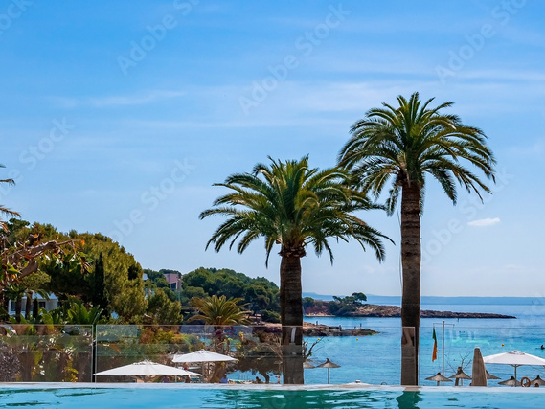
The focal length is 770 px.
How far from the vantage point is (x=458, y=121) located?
23.7 meters

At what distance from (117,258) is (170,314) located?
6.22 metres

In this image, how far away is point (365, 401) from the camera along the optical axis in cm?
1624

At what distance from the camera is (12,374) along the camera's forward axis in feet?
56.7

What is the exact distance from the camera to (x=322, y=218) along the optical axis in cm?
2587

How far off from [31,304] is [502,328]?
53813 millimetres

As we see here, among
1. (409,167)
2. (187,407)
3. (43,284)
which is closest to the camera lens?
(187,407)

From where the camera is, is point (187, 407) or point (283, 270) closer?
point (187, 407)

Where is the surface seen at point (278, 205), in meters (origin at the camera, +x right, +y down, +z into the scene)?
(0.18, 0.03, 25.81)

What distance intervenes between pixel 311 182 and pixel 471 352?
846cm

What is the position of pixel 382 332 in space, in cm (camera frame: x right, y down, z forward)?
(275, 322, 1934)

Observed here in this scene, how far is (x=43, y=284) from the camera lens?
5371cm

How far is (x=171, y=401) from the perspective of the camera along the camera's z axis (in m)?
16.0

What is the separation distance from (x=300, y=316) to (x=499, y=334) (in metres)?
8.10

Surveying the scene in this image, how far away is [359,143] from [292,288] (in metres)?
5.46

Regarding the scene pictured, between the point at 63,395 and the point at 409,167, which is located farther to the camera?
the point at 409,167

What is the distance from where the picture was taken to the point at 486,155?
23.5 m

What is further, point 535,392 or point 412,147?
point 412,147

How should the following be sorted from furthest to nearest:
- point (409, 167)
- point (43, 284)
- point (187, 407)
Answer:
point (43, 284) → point (409, 167) → point (187, 407)

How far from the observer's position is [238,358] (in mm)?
17841

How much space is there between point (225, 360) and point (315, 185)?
30.6 feet

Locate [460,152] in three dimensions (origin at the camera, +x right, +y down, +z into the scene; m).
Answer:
(5.64, -1.56, 23.46)

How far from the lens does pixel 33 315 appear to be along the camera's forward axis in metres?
56.0
